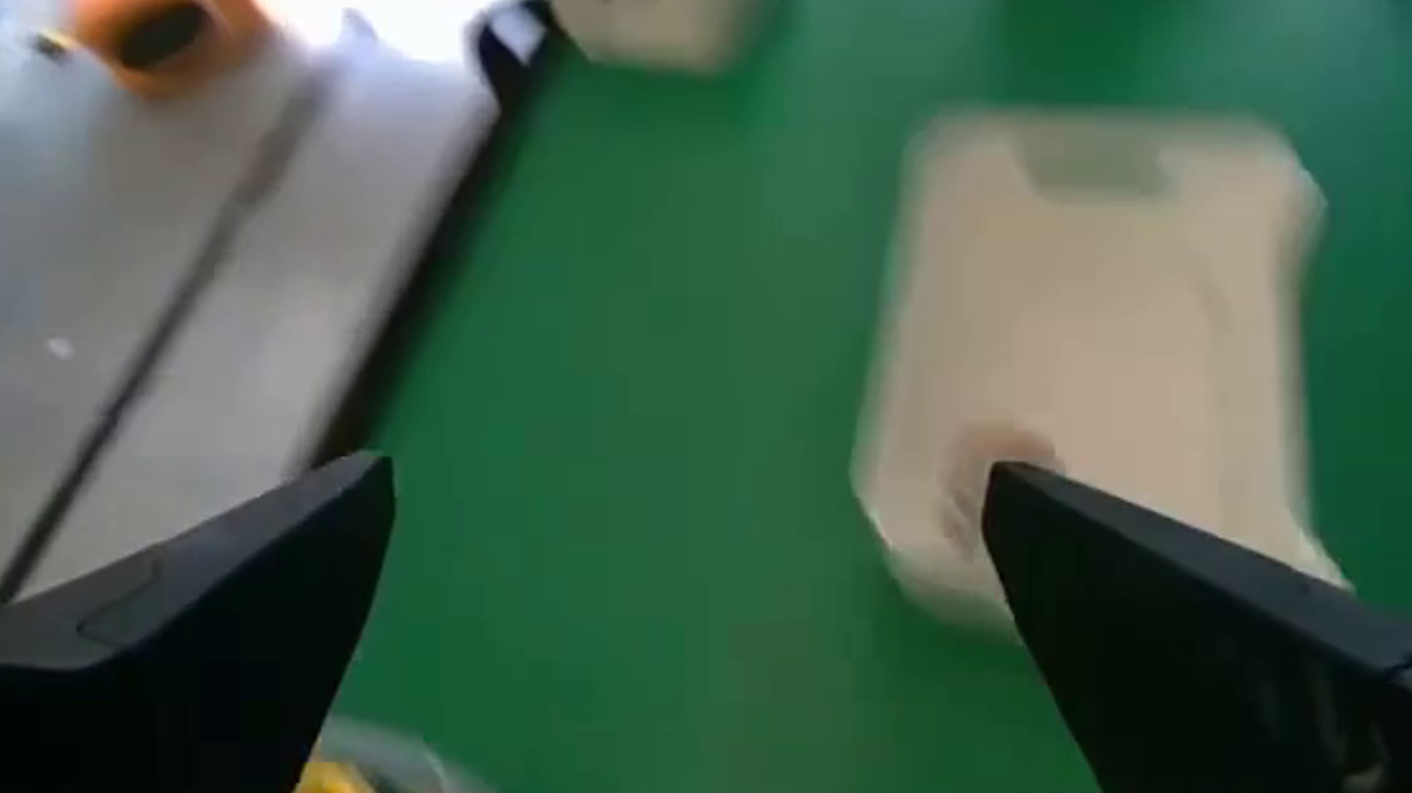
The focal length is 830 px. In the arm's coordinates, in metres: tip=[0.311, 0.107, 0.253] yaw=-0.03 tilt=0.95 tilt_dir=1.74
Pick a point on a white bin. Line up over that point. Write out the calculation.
White bin: pixel (1092, 345)
Where the gripper would land: (818, 756)
Offset right in the image ≈ 0.144 m
Offset up in the image ≈ 0.164 m
Image right, in the arm's axes = (cos(yaw), sin(yaw)) = (cos(-0.03), sin(-0.03)) = (1.000, -0.030)
Image up, in the arm's axes = (-sin(yaw), cos(yaw)) = (0.030, 1.000)
Move = offset right × image right + offset up × image up = 0.144 × (1.000, -0.030) + 0.164 × (0.030, 1.000) = (0.149, 0.160) m
Target = tip + move = (0.311, 0.107) + (0.149, 0.160) = (0.460, 0.267) m
Length of the move = √(0.149² + 0.160²) = 0.219 m
Lined up already (within 0.02 m)? 0.219 ≥ 0.02, so no
